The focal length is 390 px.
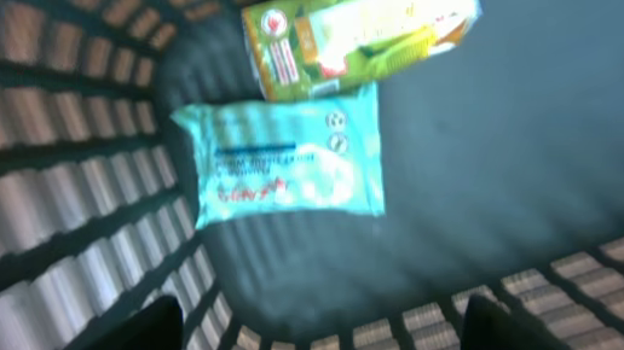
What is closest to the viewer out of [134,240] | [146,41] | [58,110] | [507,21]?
[58,110]

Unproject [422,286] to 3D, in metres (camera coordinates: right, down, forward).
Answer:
(0.081, 0.082, 0.284)

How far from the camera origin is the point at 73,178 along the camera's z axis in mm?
164

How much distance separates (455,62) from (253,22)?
0.459 feet

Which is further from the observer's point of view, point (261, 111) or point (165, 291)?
point (261, 111)

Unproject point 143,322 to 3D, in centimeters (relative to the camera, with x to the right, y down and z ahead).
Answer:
(-3.4, 3.0, 7.8)

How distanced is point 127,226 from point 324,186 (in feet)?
0.384

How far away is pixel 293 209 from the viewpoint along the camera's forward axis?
27.7 cm

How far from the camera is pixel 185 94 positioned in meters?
0.265

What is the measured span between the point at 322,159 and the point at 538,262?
173 millimetres

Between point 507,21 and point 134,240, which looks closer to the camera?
point 134,240

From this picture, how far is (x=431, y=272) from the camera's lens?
0.932 feet

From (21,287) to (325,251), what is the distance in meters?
0.189

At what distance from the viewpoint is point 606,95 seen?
0.273 m

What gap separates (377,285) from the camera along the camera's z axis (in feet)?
0.934

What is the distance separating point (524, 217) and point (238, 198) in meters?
0.203

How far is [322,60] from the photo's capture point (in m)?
0.225

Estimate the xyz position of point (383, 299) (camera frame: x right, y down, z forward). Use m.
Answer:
(0.052, 0.091, 0.284)

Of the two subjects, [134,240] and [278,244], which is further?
[278,244]

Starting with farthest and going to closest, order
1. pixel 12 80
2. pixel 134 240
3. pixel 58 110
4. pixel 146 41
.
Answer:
pixel 146 41, pixel 134 240, pixel 58 110, pixel 12 80

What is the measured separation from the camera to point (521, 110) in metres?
0.274

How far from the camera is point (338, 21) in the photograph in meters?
0.221

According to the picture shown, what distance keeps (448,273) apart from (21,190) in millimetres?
258
